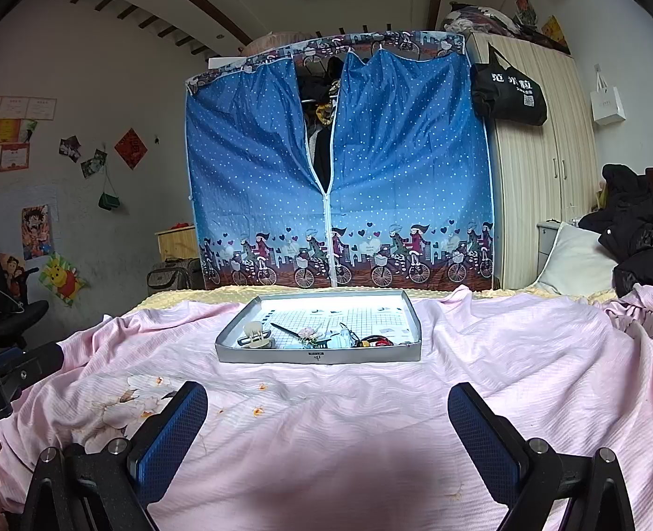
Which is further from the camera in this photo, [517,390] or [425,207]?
[425,207]

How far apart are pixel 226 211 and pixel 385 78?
103.1 centimetres

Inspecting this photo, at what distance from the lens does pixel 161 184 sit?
2.574 metres

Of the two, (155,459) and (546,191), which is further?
(546,191)

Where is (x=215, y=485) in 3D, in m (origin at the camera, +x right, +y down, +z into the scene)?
(-0.101, 0.190, 0.185)

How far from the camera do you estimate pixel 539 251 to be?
3.778ft

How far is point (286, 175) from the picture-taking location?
1320 mm

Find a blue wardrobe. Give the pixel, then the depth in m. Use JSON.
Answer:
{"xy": [337, 173], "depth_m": 1.289}

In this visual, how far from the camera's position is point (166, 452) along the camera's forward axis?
0.205ft

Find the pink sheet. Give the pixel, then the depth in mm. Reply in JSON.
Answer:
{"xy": [356, 444], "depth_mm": 236}

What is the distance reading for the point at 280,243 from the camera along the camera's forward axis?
54.19 inches

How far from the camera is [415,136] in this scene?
1.166 meters

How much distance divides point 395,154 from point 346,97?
35.5cm

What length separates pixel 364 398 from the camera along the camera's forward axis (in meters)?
0.321

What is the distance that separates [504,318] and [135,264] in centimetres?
275.2

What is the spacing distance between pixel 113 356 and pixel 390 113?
133.9 centimetres

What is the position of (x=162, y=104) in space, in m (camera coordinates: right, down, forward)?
(-1.808, -1.874, 2.489)

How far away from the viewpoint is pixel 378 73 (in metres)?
1.134

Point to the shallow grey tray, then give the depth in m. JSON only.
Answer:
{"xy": [319, 353], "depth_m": 0.424}

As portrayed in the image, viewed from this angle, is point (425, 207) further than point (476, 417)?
Yes
